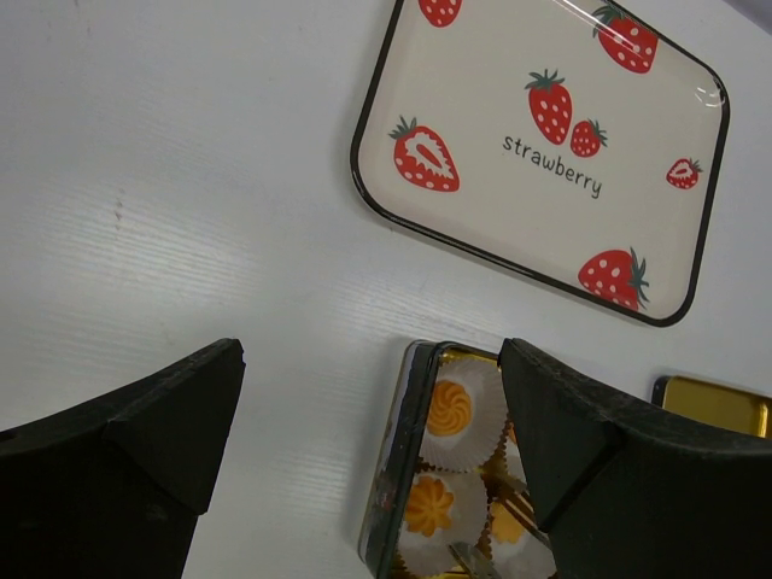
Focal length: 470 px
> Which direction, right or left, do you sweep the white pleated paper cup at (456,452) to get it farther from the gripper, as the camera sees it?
Right.
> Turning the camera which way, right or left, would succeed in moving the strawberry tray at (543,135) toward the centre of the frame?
Right.
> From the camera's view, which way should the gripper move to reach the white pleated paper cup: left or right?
Right.
